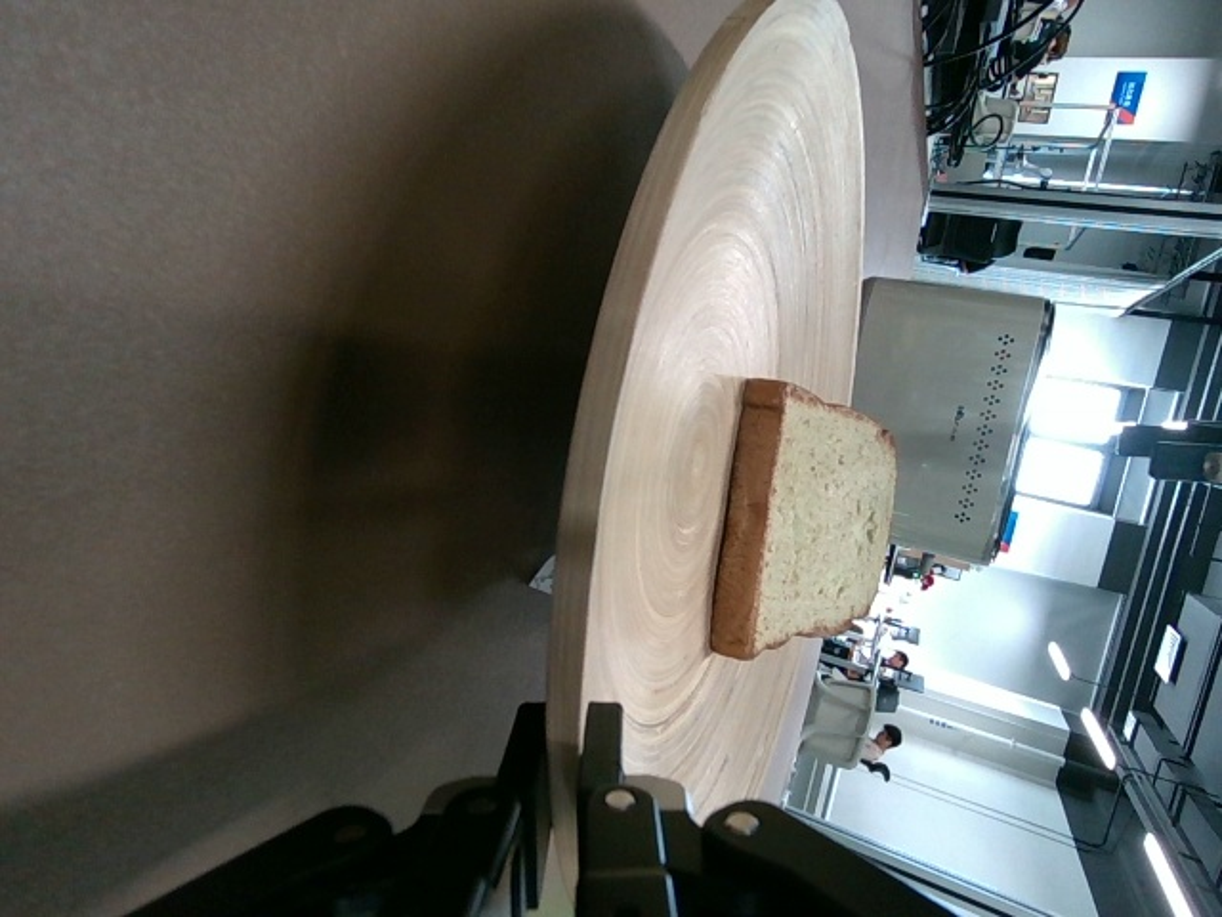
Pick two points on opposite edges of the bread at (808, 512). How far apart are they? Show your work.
Actual span ≈ 9.3 cm
Edges: (789, 640), (825, 402)
Span in pixels = √((825 - 789)² + (640 - 402)²) = 241 px
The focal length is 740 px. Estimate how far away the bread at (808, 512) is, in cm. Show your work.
Depth = focal length × actual span / span in pixels = 740 × 9.3 / 241 = 28.6 cm
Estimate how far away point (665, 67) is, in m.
0.247
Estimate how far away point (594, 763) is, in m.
0.134
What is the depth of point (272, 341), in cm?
13.0
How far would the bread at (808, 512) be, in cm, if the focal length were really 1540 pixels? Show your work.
Depth = focal length × actual span / span in pixels = 1540 × 9.3 / 241 = 59.4 cm
